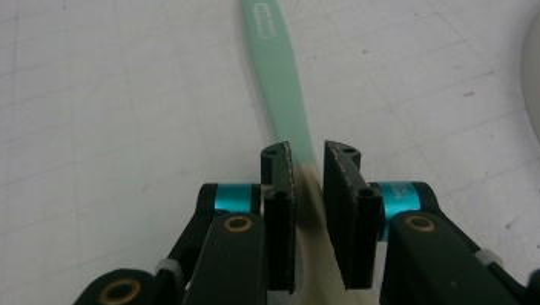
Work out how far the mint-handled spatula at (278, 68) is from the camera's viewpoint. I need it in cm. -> 13.4 centimetres
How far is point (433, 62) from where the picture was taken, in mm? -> 136 millimetres
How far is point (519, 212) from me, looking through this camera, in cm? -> 10.2 centimetres
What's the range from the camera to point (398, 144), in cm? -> 11.7 centimetres
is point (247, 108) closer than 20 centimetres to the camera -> yep
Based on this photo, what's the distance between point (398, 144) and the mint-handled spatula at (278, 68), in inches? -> 2.2 inches
